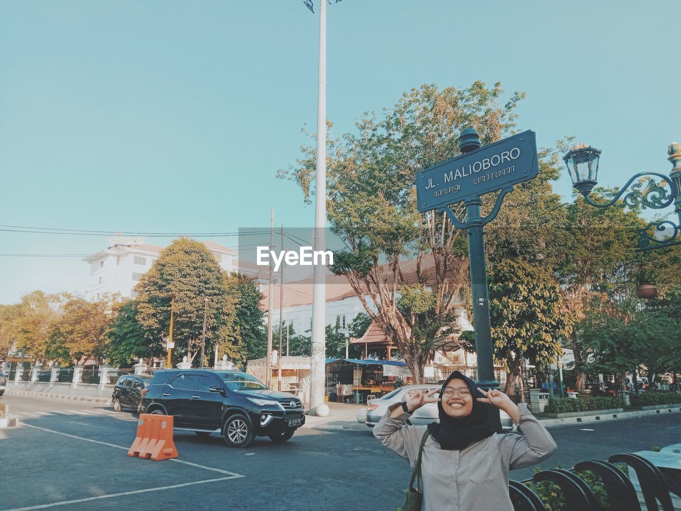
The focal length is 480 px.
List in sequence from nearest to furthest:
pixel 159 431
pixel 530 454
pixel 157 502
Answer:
pixel 530 454 → pixel 157 502 → pixel 159 431

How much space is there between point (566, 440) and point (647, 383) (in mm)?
34452

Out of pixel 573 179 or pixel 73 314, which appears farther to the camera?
pixel 73 314

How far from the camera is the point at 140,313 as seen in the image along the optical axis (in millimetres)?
36406

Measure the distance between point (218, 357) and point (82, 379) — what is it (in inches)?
392

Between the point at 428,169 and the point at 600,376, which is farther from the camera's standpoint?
the point at 600,376

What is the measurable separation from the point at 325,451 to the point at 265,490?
3.75 metres

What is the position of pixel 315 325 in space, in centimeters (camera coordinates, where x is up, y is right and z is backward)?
(-266, -94, -1830)

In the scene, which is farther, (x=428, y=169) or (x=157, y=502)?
(x=157, y=502)

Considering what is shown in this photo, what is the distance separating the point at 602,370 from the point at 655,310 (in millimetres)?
5097

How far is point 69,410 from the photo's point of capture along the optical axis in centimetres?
2039

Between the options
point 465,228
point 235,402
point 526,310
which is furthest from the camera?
point 526,310

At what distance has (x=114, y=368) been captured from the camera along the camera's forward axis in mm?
34281

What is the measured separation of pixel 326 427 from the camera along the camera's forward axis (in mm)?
15375

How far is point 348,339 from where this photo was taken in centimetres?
3747

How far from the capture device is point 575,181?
796cm

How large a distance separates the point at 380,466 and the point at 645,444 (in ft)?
26.5

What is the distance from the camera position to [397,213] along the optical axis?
814 inches

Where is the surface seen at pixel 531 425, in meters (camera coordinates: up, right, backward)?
(-0.91, 1.02, -2.57)

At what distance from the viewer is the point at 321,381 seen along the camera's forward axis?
723 inches

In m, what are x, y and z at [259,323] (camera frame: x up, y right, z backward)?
(-5.88, -6.94, -41.47)

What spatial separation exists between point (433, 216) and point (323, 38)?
9212mm

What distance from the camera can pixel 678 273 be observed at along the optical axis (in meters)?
25.4
